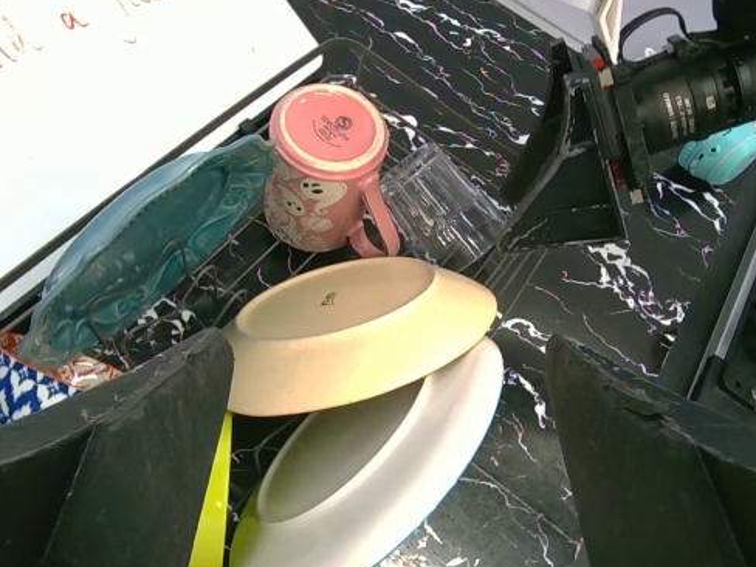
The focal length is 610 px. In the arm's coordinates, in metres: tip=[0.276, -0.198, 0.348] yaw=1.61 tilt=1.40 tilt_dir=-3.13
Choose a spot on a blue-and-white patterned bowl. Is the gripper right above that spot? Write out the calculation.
Blue-and-white patterned bowl: pixel (16, 389)
Where the gripper would land: (321, 491)
Error right in the picture ≈ -0.168 m
Error up in the picture ≈ 0.050 m
Picture right, in the arm's axes = (cos(yaw), sin(yaw)) = (cos(1.61), sin(1.61)) = (-0.039, 0.999)
Picture up, in the arm's axes = (-sin(yaw), cos(yaw)) = (-0.999, -0.039)
Move = error right · picture right + error up · picture up = -0.168 · (-0.039, 0.999) + 0.050 · (-0.999, -0.039) = (-0.043, -0.170) m
New position = tip + move = (0.276, -0.198) + (-0.043, -0.170) = (0.233, -0.368) m
Distance to move = √((-0.043)² + (-0.170)²) = 0.175 m
Lined up (within 0.02 m)? 0.175 ≥ 0.02, so no
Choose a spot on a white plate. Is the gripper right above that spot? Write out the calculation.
White plate: pixel (360, 474)
Where the gripper would land: (321, 491)
Error right in the picture ≈ 0.017 m
Error up in the picture ≈ 0.005 m
Picture right, in the arm's axes = (cos(yaw), sin(yaw)) = (cos(1.61), sin(1.61)) = (-0.039, 0.999)
Picture up, in the arm's axes = (-sin(yaw), cos(yaw)) = (-0.999, -0.039)
Move = error right · picture right + error up · picture up = 0.017 · (-0.039, 0.999) + 0.005 · (-0.999, -0.039) = (-0.006, 0.017) m
New position = tip + move = (0.276, -0.198) + (-0.006, 0.017) = (0.270, -0.181) m
Distance to move = √((-0.006)² + 0.017²) = 0.018 m
Lined up (within 0.02 m)? 0.018 < 0.02, so yes
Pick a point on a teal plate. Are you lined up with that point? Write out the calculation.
Teal plate: pixel (182, 211)
Where the gripper would land: (321, 491)
Error right in the picture ≈ -0.105 m
Error up in the picture ≈ 0.181 m
Picture right, in the arm's axes = (cos(yaw), sin(yaw)) = (cos(1.61), sin(1.61)) = (-0.039, 0.999)
Picture up, in the arm's axes = (-sin(yaw), cos(yaw)) = (-0.999, -0.039)
Move = error right · picture right + error up · picture up = -0.105 · (-0.039, 0.999) + 0.181 · (-0.999, -0.039) = (-0.177, -0.112) m
New position = tip + move = (0.276, -0.198) + (-0.177, -0.112) = (0.099, -0.310) m
Distance to move = √((-0.177)² + (-0.112)²) = 0.209 m
Lined up (within 0.02 m)? 0.209 ≥ 0.02, so no
